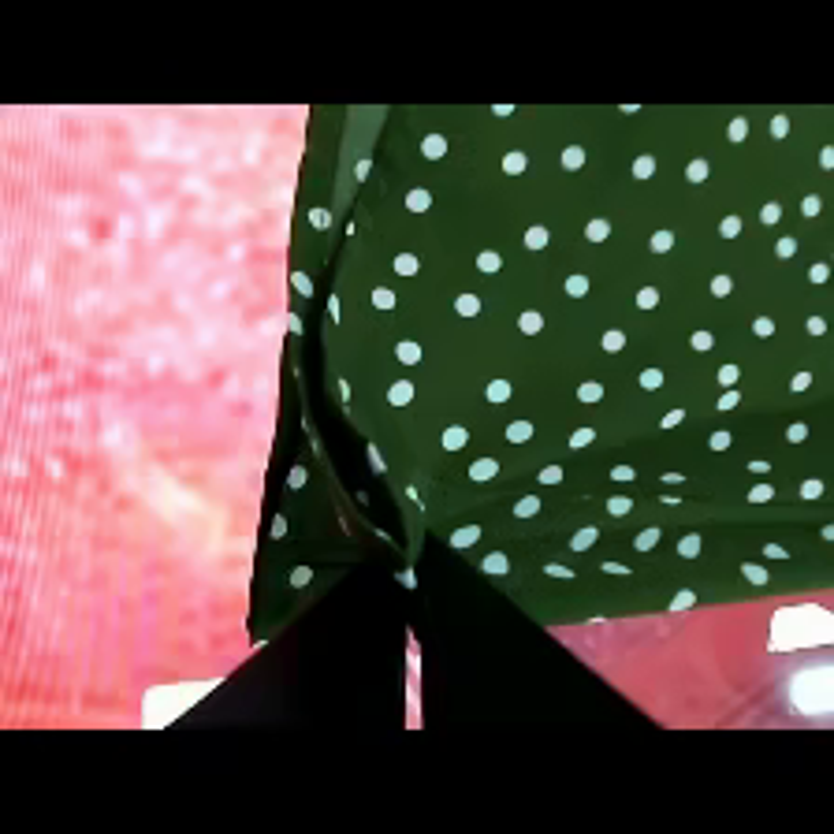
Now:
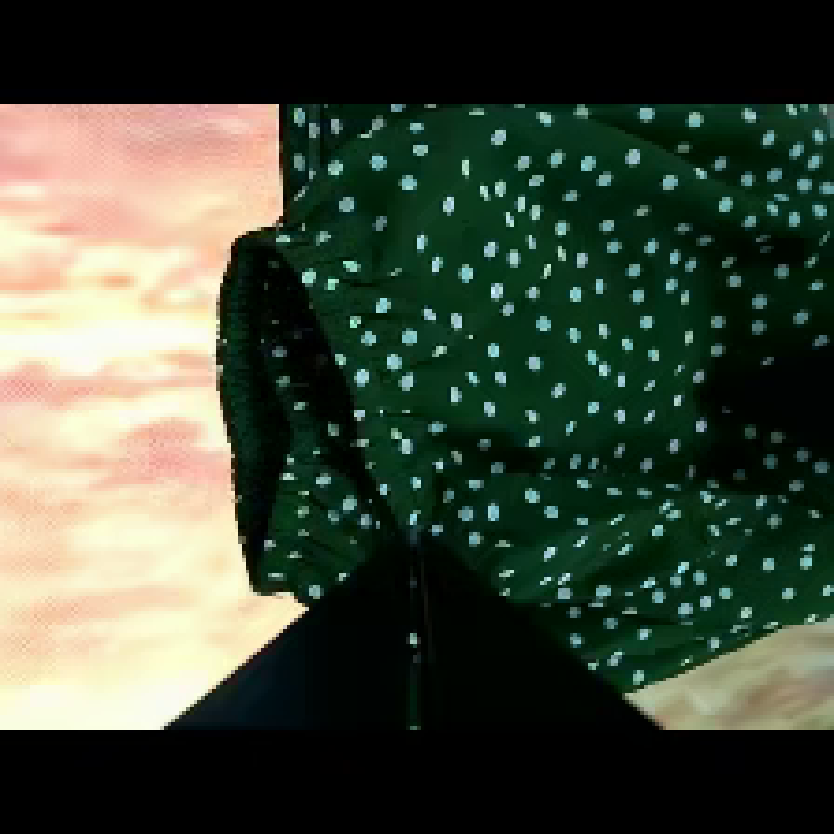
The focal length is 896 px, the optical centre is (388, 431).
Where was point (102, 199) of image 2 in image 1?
out of view
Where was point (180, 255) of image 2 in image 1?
out of view
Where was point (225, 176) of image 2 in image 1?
out of view
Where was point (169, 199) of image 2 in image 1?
out of view
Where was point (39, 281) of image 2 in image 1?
out of view
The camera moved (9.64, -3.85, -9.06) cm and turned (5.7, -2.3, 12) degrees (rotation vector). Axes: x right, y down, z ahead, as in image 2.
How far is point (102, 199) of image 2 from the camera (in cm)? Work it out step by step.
Same point in image 1: out of view, so can't triangulate
Depth ~ 26.8 cm
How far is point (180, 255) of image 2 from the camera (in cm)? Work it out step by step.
Same point in image 1: out of view, so can't triangulate
Depth ~ 27.7 cm
